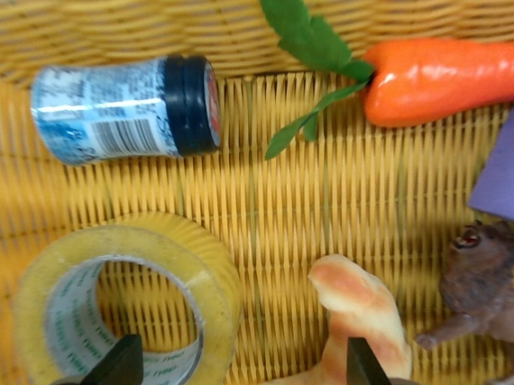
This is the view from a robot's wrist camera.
### Does moving the tape seen at x=210, y=298 a short way to the right in the image take it farther from the croissant seen at x=363, y=311?
no

### If the gripper were directly over the croissant seen at x=363, y=311 but should be over the tape seen at x=210, y=298, which way should it shift to correct the error, left or right?
left

